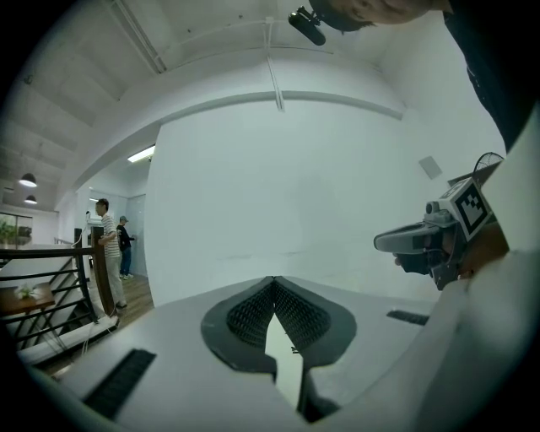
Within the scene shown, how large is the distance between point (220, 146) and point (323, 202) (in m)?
0.722

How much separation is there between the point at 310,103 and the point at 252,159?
0.674 m

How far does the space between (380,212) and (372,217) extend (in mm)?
77

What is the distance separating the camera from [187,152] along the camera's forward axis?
736 millimetres

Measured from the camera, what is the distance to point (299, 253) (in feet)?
2.142

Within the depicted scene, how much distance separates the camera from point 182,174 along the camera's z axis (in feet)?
2.354

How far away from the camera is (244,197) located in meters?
0.691

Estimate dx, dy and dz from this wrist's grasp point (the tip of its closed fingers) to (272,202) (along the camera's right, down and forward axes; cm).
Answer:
(0.4, -12.0, 57.6)

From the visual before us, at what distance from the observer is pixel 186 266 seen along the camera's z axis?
653 mm

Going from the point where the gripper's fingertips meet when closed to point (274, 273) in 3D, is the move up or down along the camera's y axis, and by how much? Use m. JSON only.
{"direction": "down", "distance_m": 0.259}

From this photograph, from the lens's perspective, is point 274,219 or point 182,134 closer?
point 274,219

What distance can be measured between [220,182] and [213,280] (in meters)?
0.567

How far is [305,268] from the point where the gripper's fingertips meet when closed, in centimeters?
60.8

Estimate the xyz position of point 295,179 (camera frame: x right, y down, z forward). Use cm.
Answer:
(14.1, -20.3, 69.9)

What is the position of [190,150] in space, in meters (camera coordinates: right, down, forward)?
(-0.552, -0.444, 0.736)

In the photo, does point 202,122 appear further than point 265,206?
Yes

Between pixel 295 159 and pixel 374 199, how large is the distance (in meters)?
0.560

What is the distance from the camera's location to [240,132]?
0.741m

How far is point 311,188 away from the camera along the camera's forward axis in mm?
691

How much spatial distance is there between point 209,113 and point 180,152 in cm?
38.0

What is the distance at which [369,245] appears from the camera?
0.647 metres

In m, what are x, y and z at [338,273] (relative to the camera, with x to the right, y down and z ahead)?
(0.383, 0.331, 0.633)

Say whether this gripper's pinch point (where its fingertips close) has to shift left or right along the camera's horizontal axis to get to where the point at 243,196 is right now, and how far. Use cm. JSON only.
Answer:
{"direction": "left", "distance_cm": 15.9}

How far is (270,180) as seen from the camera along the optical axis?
2.298ft

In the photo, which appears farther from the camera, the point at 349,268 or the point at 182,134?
the point at 182,134
